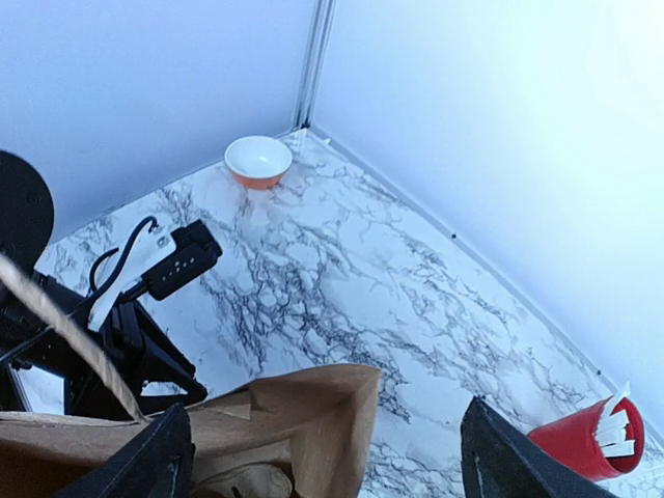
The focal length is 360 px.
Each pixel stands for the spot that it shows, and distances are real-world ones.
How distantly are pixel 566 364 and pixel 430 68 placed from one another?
57.3 centimetres

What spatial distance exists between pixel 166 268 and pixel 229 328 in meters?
0.28

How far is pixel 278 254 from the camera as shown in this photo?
1.800 feet

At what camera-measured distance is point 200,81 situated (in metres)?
0.56

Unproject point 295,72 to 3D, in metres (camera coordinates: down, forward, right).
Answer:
(-0.374, 0.710, -0.061)

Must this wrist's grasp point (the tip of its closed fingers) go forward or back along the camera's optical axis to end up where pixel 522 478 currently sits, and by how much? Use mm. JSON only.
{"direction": "back", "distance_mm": 36}

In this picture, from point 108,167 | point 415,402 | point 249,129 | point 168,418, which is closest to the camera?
point 168,418

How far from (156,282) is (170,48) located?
45.6 centimetres

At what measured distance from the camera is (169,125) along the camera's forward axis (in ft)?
1.88

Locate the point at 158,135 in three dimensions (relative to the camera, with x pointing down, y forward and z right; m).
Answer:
(-0.195, 0.569, -0.292)

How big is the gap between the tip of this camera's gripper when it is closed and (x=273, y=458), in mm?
316

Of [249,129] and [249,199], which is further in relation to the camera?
[249,129]

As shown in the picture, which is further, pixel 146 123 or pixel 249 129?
pixel 249 129

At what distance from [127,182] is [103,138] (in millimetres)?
105

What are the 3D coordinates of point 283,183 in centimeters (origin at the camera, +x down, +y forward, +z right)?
(-11.6, 65.2, -7.3)

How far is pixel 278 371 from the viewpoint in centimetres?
43.2

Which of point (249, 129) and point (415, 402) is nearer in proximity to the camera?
point (415, 402)

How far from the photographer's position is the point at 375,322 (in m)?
0.50

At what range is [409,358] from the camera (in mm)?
476

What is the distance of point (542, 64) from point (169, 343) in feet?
1.88

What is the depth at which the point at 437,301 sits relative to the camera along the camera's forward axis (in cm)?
54.8

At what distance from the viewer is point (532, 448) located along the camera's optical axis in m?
0.06

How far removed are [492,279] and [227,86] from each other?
606 millimetres

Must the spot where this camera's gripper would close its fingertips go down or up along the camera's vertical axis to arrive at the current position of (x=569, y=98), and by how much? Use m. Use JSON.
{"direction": "up", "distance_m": 0.265}

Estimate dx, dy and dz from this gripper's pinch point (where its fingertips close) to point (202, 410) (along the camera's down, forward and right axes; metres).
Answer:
(0.030, 0.066, -0.061)

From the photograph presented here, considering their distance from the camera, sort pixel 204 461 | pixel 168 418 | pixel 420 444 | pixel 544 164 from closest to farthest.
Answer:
1. pixel 168 418
2. pixel 204 461
3. pixel 420 444
4. pixel 544 164

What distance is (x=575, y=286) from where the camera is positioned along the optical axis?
0.52m
